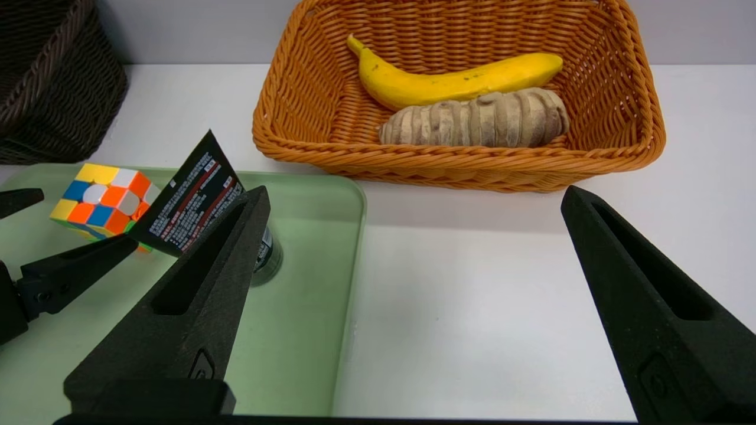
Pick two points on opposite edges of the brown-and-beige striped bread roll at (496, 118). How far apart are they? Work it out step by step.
True size ≈ 14.2 cm
Edge pixels: (386, 122), (567, 116)
Size in the image = √((567 - 386)² + (122 - 116)²) = 181 px
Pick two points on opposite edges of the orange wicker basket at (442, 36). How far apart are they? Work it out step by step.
True size ≈ 29.6 cm
Edge pixels: (260, 95), (656, 95)
Size in the image = 656 - 260 = 396 px
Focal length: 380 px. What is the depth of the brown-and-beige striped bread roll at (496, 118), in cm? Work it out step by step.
Depth = focal length × true size / size in the image = 380 × 14.2 / 181 = 29.8 cm
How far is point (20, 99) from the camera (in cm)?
32.0
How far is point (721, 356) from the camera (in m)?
0.064
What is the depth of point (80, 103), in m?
0.388
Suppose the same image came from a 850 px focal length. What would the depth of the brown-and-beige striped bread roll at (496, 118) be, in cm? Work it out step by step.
Depth = focal length × true size / size in the image = 850 × 14.2 / 181 = 66.7 cm
